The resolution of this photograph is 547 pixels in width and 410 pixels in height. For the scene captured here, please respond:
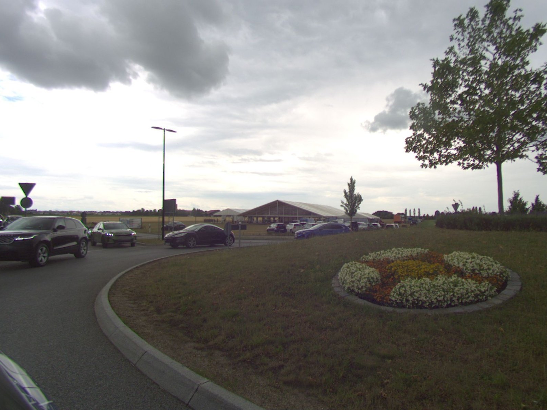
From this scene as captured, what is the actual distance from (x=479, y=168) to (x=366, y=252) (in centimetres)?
650

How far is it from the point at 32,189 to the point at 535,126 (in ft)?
75.4

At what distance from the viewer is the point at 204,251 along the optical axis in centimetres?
1839

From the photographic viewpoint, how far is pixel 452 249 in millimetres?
6917

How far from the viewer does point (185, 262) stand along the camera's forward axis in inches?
464

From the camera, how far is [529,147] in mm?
10781

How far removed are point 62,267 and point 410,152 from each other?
40.8 ft

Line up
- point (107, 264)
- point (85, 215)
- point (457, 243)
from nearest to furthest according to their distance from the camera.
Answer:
1. point (457, 243)
2. point (107, 264)
3. point (85, 215)

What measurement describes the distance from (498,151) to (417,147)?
269cm

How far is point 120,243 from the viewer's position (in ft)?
67.0

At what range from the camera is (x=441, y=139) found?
1112 cm

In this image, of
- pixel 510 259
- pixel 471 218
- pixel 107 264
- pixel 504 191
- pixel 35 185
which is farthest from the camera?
pixel 35 185

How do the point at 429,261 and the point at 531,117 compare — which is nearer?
the point at 429,261

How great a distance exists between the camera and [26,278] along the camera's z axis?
9.32 m

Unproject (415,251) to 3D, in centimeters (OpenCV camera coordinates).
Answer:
(296, 95, 698)

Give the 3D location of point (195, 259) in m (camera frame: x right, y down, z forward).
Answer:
(-2.78, 1.90, 12.34)

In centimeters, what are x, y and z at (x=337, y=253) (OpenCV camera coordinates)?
(147, 107, 769)

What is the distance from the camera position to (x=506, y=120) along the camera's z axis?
9.46 m

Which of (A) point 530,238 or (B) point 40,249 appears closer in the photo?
(A) point 530,238

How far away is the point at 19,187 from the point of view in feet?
62.4

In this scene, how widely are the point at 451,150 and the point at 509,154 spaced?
81.6 inches

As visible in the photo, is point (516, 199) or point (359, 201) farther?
point (516, 199)

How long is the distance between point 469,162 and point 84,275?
43.5 ft
